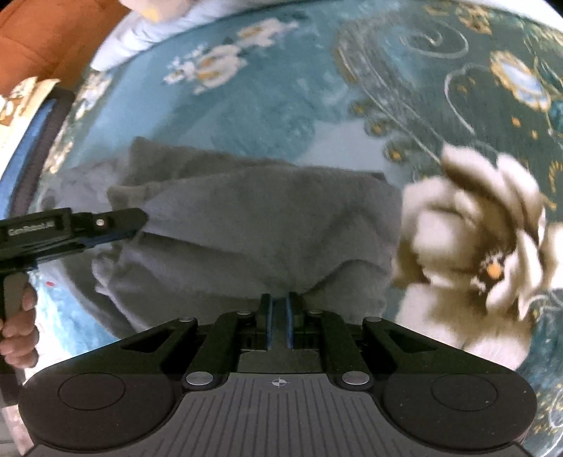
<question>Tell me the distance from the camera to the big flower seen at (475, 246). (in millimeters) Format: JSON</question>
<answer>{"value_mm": 136}</answer>
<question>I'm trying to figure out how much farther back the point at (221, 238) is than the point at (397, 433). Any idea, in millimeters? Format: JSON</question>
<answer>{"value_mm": 108}</answer>
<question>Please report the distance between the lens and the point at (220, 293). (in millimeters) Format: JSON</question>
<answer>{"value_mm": 147}</answer>
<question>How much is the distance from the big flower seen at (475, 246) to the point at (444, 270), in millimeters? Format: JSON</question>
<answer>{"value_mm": 28}</answer>
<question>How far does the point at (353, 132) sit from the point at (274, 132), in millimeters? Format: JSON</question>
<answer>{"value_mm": 69}</answer>
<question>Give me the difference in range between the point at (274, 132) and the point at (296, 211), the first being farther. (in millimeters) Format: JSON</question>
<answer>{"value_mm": 85}</answer>
